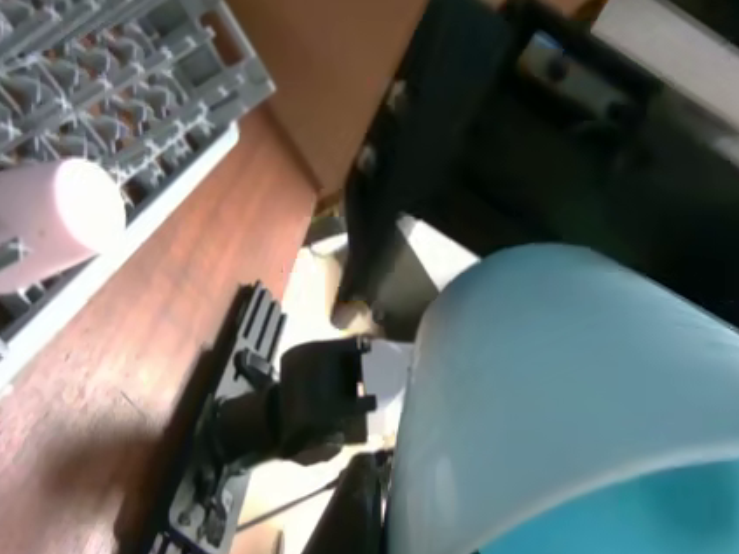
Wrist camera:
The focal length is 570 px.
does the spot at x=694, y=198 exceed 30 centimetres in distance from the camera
No

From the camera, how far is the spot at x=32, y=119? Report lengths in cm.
45.2 centimetres.

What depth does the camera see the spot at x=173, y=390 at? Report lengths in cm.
I'd estimate 50.7 centimetres.

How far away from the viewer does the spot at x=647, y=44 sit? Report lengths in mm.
I'd say 143 millimetres.

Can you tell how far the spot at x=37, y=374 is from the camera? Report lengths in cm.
Around 40.2 centimetres.

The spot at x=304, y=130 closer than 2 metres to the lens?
Yes

